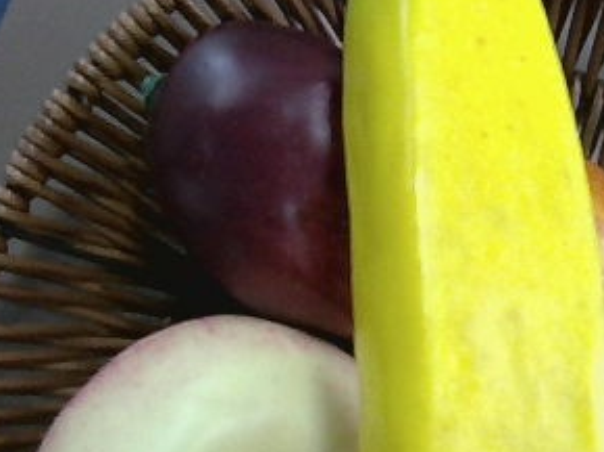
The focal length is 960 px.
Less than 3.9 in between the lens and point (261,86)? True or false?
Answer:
false
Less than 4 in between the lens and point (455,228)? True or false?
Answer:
false
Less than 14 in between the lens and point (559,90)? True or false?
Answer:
true
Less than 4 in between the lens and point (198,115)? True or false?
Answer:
false
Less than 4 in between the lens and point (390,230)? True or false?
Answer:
false
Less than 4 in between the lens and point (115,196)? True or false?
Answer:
false
